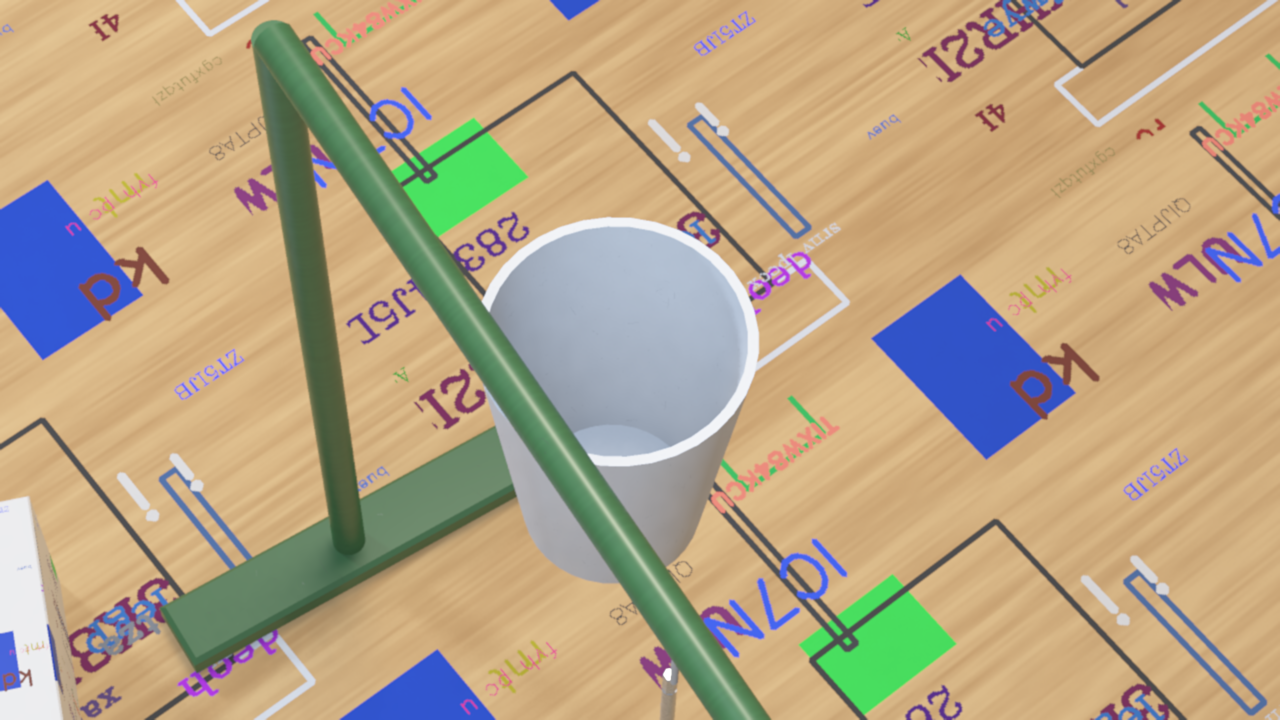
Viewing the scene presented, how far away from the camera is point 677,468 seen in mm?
877

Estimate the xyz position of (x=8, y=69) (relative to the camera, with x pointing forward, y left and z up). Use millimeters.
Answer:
(1357, 285, 131)

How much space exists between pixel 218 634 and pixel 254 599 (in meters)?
0.021

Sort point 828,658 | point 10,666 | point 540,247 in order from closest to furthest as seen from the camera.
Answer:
1. point 540,247
2. point 10,666
3. point 828,658

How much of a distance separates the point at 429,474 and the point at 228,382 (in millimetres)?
101

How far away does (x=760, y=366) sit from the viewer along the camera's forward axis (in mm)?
1292

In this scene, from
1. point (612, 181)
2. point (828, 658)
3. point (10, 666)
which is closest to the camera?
point (10, 666)

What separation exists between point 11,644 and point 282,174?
0.262 metres

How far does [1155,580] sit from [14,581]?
46.4 cm

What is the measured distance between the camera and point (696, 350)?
3.063 ft

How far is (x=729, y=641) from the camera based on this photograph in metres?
1.231

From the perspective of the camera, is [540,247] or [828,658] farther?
[828,658]

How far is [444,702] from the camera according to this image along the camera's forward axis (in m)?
1.215

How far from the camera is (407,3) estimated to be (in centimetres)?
137.9

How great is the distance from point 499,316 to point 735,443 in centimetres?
38.9

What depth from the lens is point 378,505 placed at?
1244 millimetres

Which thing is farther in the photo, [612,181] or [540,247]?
[612,181]

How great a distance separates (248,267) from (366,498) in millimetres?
131

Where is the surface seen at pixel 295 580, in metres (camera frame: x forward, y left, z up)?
(1.227, 0.141, -0.090)

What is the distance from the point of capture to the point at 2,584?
3.764 ft

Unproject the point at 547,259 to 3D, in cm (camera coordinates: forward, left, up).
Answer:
(90.4, 2.8, 3.0)

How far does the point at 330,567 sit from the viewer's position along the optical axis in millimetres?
1230
